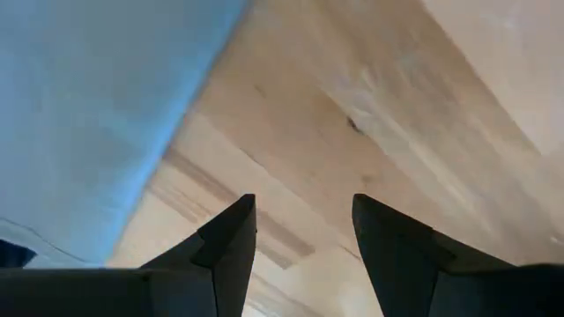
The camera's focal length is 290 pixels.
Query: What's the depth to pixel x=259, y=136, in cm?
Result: Approx. 12.6cm.
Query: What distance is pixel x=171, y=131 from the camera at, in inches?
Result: Approx. 5.1in.
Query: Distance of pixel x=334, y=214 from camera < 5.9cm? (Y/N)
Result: N.
